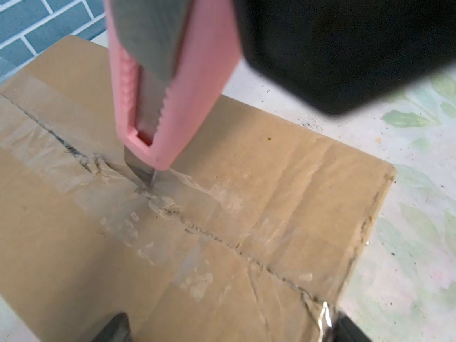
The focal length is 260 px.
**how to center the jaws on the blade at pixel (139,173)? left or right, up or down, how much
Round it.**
Left 4cm; up 3cm.

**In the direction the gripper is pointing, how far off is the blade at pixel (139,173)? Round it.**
5cm.

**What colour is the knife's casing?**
Pink, with some grey

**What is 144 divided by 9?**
144 divided by 9 is 16.

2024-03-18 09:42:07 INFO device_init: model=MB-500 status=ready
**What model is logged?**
MB-500

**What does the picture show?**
A utility knife is cutting along the taped seam of a box lying on a pale, leaf-patterned surface.

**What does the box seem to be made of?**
It seems to be made of brown cardboard.

